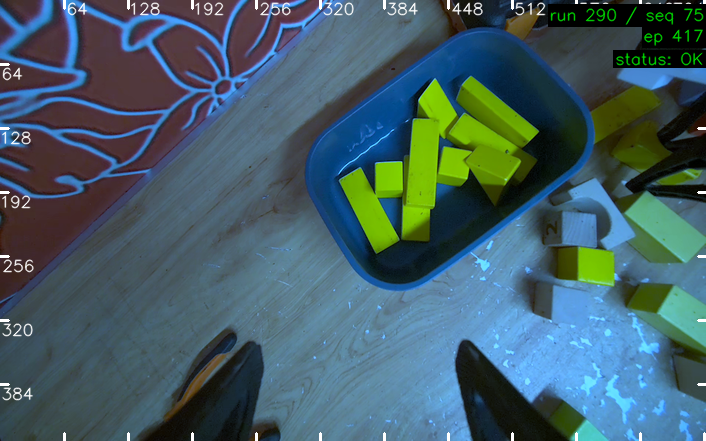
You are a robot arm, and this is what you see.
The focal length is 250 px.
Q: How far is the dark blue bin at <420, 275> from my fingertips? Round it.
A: 5 in
